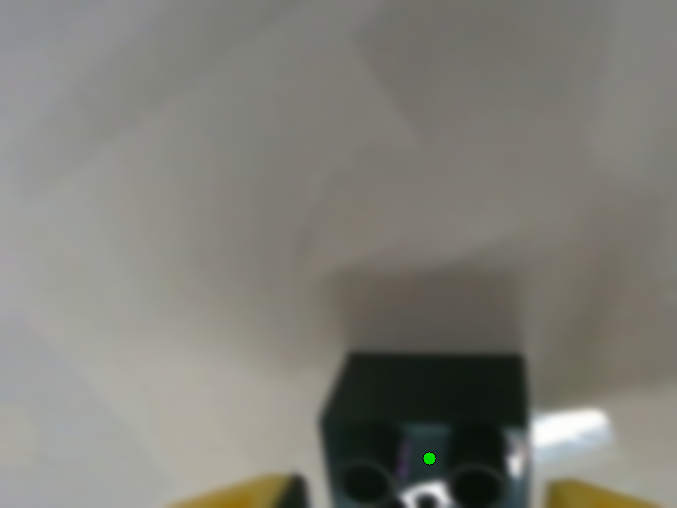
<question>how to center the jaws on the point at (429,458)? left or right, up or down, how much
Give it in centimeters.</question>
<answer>right by 0.0 / up by 1.2</answer>
